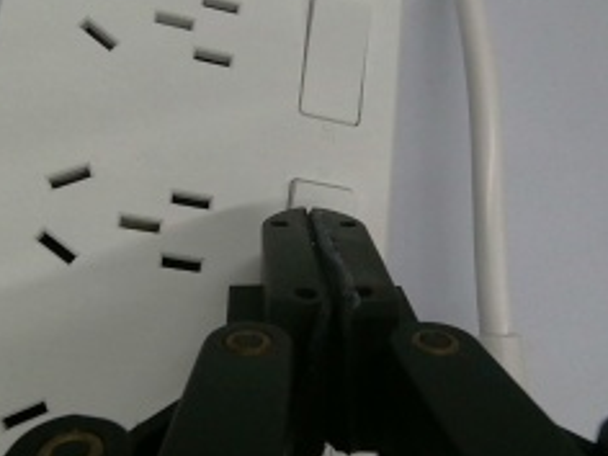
(1) which one closer to camera, the white power strip at x=150, y=137 or point x=212, y=343?
Solution: point x=212, y=343
(2) which one closer to camera, point x=369, y=341 or point x=351, y=186?
Solution: point x=369, y=341
(3) which one closer to camera, point x=382, y=145 or point x=555, y=261?
Solution: point x=382, y=145
(4) Find the depth of point x=153, y=204.
Solution: 11.0 centimeters
(5) Estimate depth: point x=191, y=266.
Solution: 11.0 centimeters
(6) How far is point x=382, y=145 located from the white power strip at x=150, y=137?
Solution: 5.1 centimeters
